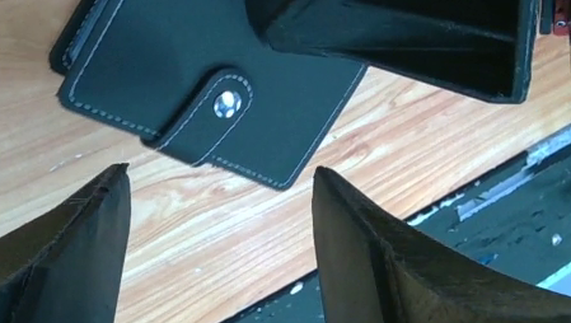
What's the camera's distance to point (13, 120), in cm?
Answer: 17.8 cm
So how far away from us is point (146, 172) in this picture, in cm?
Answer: 21.4 cm
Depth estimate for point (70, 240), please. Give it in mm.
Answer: 91 mm
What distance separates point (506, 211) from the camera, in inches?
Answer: 13.7 in
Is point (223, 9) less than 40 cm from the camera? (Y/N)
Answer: Y
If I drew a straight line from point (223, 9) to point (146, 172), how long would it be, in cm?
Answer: 7.4 cm
